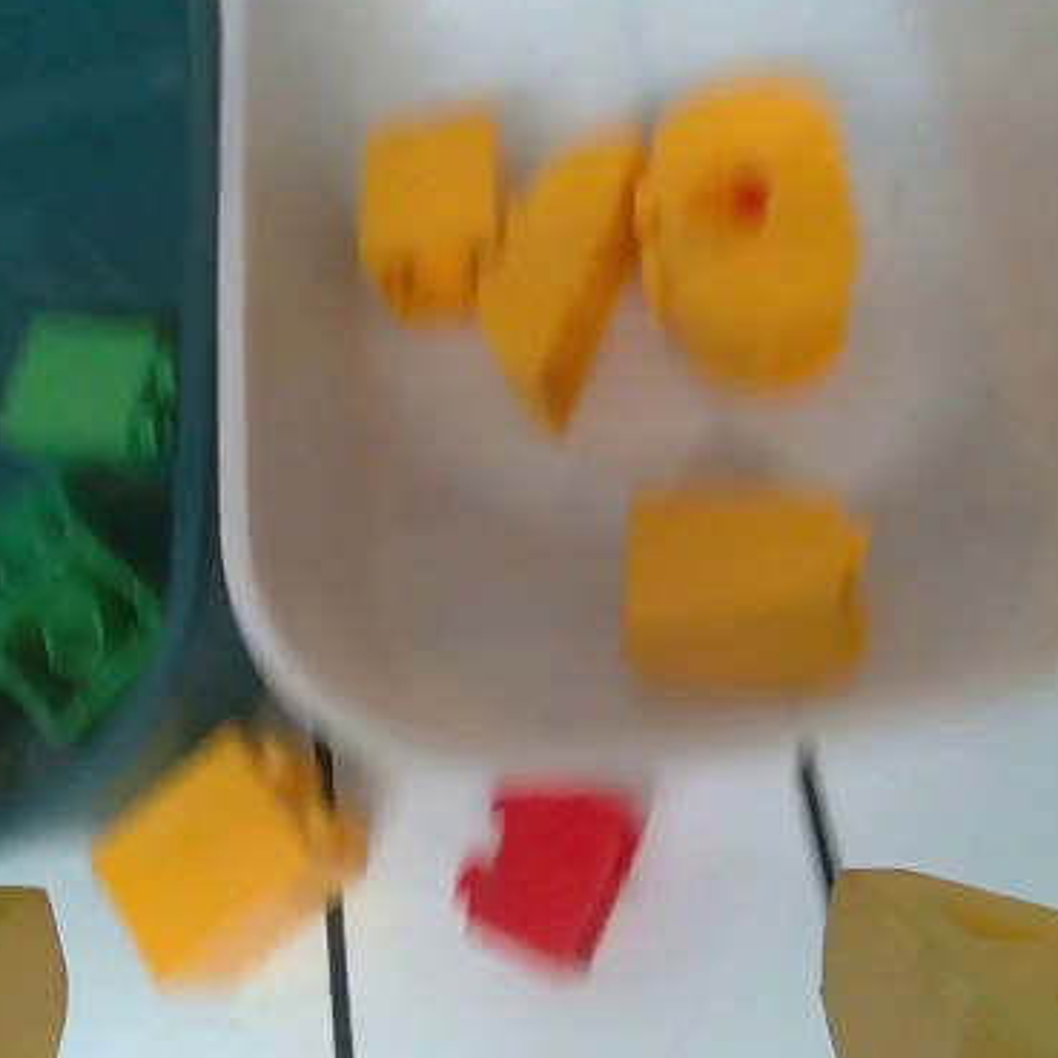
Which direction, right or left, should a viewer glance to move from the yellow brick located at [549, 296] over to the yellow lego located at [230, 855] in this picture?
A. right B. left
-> B. left
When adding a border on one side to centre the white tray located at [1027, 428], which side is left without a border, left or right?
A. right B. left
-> B. left
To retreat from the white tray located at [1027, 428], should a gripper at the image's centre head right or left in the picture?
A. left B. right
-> A. left
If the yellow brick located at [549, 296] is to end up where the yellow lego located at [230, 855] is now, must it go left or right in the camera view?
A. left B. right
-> A. left
